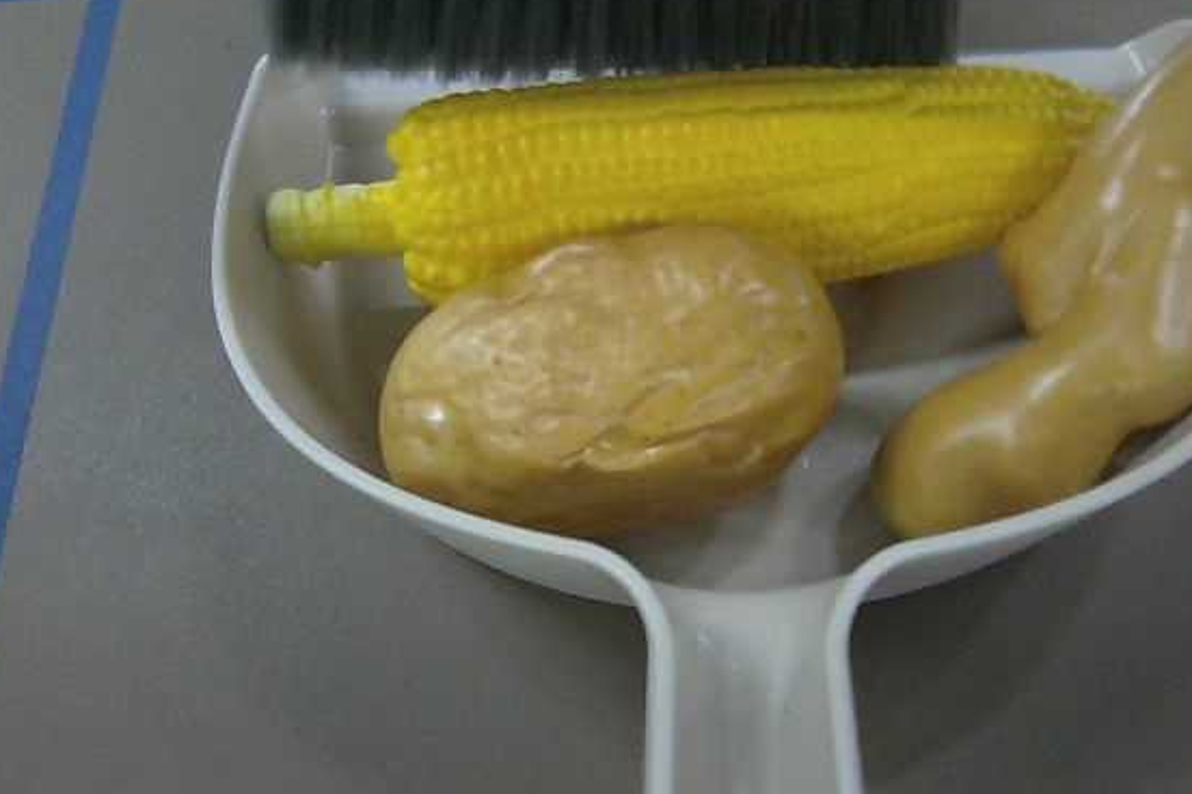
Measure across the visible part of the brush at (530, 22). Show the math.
True span ≈ 14.7 cm
Endpoints: (268, 22), (955, 22)
Apparent span = 955 − 268 = 687 px
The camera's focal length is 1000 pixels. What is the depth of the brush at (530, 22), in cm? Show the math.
Depth = focal length × true span ÷ apparent span = 1000 × 14.7 ÷ 687 = 21.4 cm
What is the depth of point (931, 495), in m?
0.196
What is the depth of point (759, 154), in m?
0.204
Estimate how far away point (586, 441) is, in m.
0.182
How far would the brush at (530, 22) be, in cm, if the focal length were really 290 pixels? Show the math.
Depth = focal length × true span ÷ apparent span = 290 × 14.7 ÷ 687 = 6.2 cm
